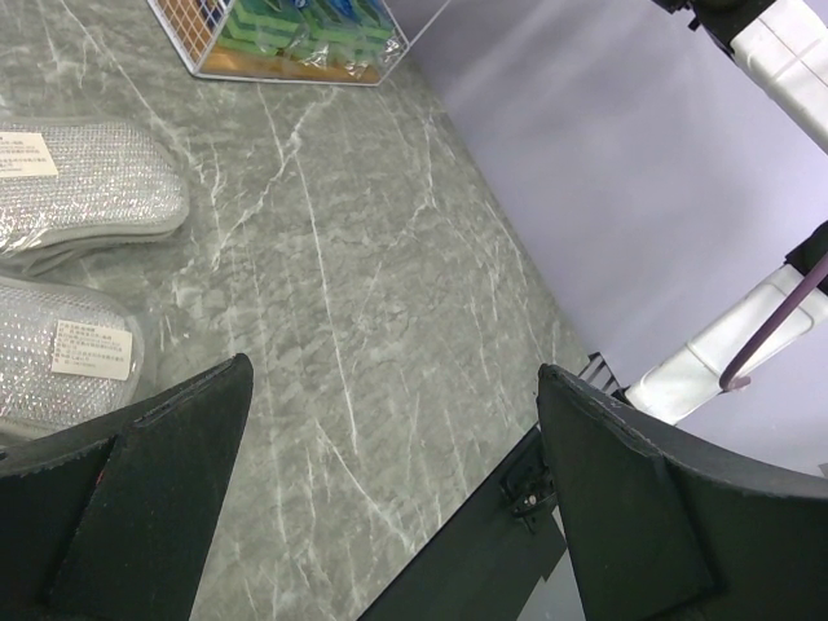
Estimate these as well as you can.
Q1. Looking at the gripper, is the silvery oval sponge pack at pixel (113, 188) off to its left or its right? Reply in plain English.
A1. The lateral correction needed for the silvery oval sponge pack at pixel (113, 188) is to the left.

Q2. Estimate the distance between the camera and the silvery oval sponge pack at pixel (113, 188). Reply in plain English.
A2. Looking through the camera, the silvery oval sponge pack at pixel (113, 188) is about 33.8 cm away.

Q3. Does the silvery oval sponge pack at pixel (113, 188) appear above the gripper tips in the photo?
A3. Yes.

